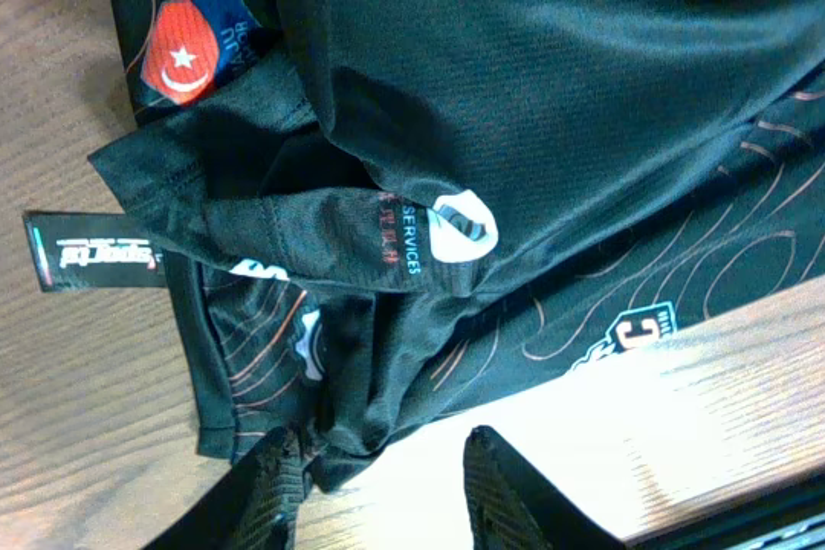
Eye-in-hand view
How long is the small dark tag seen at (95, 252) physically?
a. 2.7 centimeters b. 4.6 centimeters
b.

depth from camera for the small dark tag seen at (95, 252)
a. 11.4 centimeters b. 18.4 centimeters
b.

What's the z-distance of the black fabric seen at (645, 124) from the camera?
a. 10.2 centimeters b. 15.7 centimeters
b.

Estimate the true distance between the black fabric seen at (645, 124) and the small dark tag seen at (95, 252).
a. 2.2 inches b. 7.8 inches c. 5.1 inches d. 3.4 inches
b.

